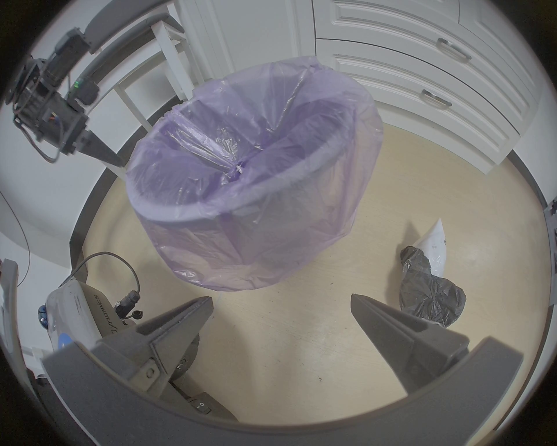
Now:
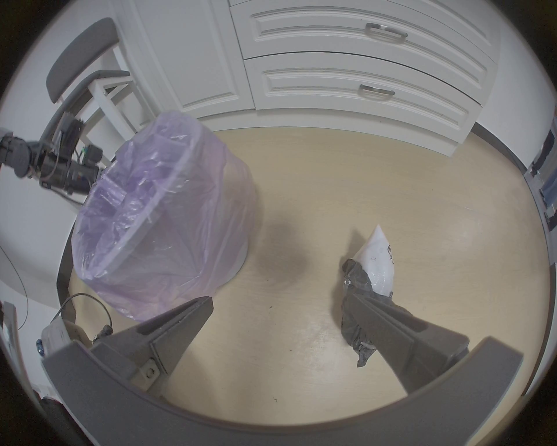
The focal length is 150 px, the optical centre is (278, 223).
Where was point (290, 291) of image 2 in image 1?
[352, 270]
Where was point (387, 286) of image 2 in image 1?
[441, 272]
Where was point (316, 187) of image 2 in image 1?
[377, 176]
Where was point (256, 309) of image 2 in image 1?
[316, 284]
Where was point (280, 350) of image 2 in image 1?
[335, 327]
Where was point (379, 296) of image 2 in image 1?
[440, 278]
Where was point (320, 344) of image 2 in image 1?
hidden
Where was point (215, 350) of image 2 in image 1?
[264, 324]
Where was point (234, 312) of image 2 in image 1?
[293, 285]
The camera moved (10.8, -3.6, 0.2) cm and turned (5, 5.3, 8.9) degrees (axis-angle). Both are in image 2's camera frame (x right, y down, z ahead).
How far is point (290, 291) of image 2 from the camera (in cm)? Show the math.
In image 1: (352, 270)
Lens distortion: too large to triangulate
Depth ≈ 26.7 cm
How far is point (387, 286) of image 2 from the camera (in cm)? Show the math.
In image 1: (441, 272)
Lens distortion: too large to triangulate
Depth ≈ 19.0 cm
